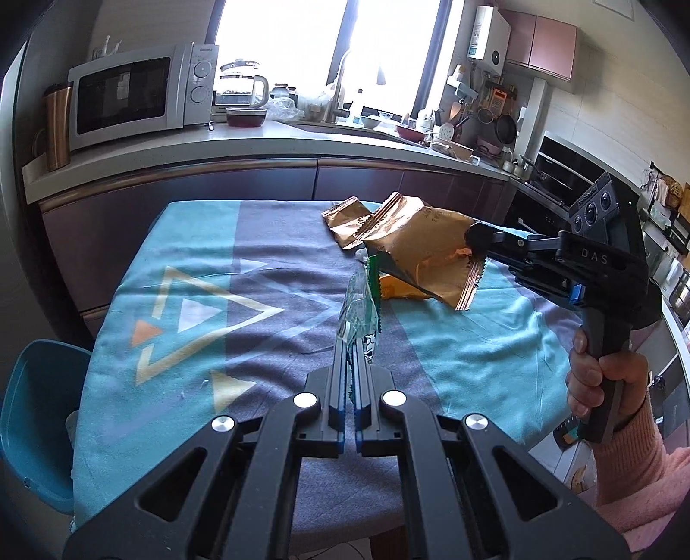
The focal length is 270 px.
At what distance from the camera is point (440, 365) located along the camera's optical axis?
0.233 m

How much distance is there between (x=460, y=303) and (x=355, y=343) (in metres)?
0.084

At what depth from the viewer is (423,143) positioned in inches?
43.26

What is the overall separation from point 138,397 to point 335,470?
152 millimetres

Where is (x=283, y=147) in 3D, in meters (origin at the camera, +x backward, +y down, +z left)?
(-0.564, -0.312, 0.149)

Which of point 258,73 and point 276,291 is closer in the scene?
point 276,291

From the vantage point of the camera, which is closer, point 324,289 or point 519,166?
point 324,289

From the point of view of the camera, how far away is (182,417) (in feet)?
0.462

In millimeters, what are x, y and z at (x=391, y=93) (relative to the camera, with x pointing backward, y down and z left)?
(-1365, -1174, -285)

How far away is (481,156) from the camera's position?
157.9 cm

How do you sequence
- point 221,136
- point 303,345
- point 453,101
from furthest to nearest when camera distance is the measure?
point 453,101 > point 221,136 > point 303,345

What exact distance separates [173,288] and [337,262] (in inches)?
7.73

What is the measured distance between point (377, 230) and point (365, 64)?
3.663 feet

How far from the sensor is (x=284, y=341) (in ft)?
0.708

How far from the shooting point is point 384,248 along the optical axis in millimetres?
188

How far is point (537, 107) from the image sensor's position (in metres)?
1.340

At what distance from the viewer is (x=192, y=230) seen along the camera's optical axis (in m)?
0.317
